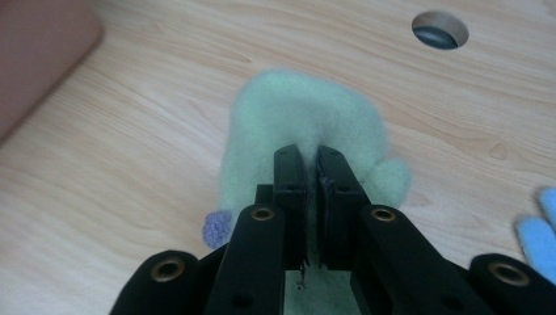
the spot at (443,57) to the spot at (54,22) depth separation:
0.032m
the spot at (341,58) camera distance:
0.245m
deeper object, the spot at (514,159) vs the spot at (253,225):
The spot at (514,159)
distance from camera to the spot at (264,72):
0.239m
